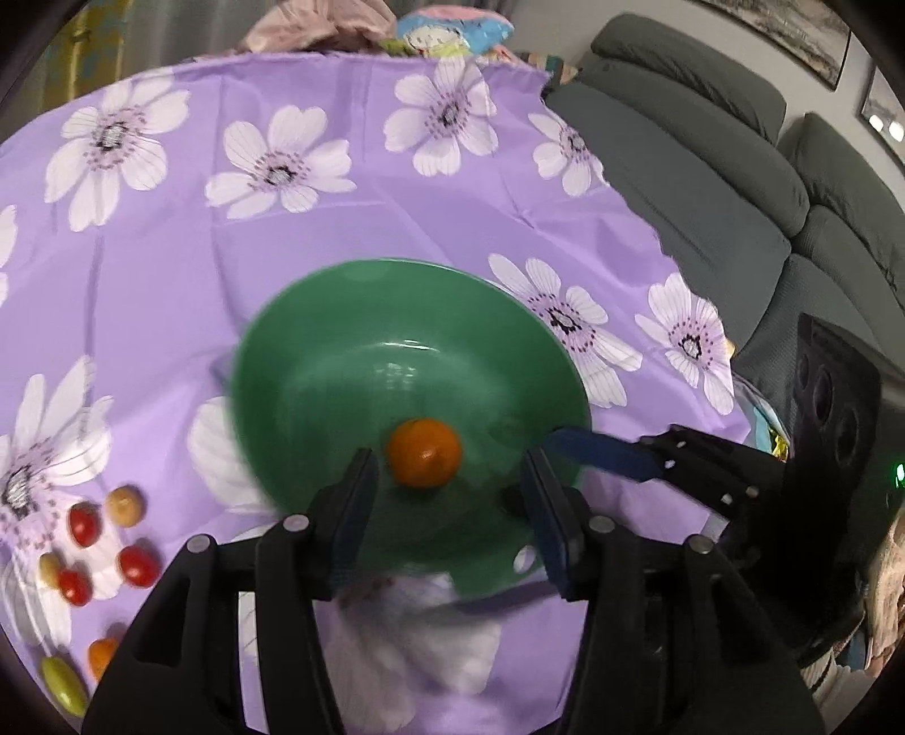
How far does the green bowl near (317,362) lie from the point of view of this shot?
23.6 centimeters
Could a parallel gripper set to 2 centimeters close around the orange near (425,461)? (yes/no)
No
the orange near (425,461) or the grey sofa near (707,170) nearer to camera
The orange
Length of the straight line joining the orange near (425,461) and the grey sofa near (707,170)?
82.3 centimeters
